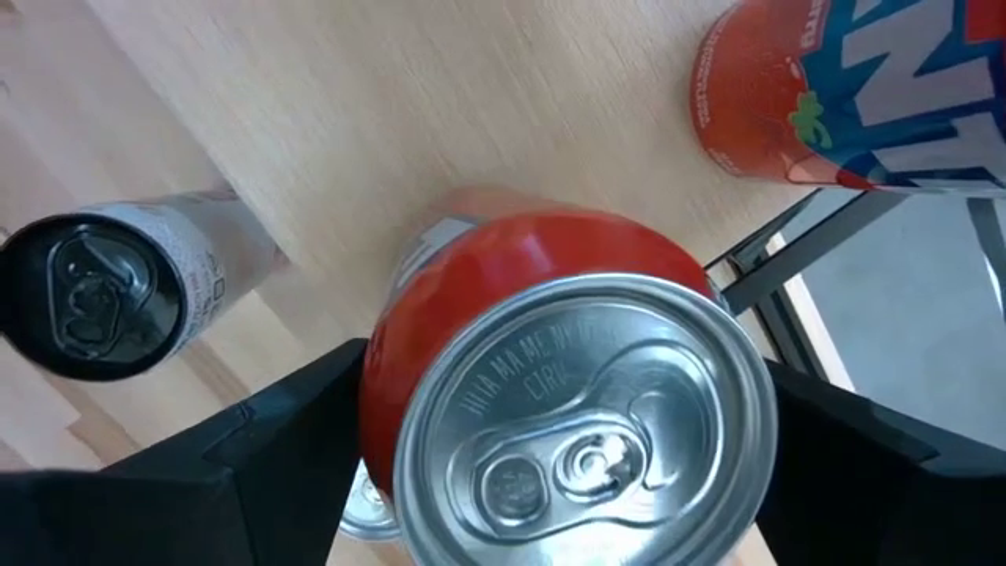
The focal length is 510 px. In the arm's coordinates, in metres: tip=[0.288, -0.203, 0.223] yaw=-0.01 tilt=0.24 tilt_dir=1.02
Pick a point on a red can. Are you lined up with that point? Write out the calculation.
Red can: pixel (590, 425)
Where the gripper would land: (549, 365)
Gap right in the picture ~ -0.002 m
Gap up in the picture ~ 0.002 m
Picture right, in the arm's axes = (cos(yaw), sin(yaw)) = (cos(-0.01), sin(-0.01)) = (1.000, -0.010)
Picture up, in the arm's axes = (-sin(yaw), cos(yaw)) = (0.010, 1.000)
Move = gap right * picture right + gap up * picture up = -0.002 * (1.000, -0.010) + 0.002 * (0.010, 1.000) = (-0.002, 0.002) m
Goal = tip + move = (0.288, -0.203) + (-0.002, 0.002) = (0.286, -0.201) m
Length of the move = sqrt((-0.002)**2 + 0.002**2) = 0.003 m
Lined up (within 0.02 m)? 0.003 < 0.02, so yes
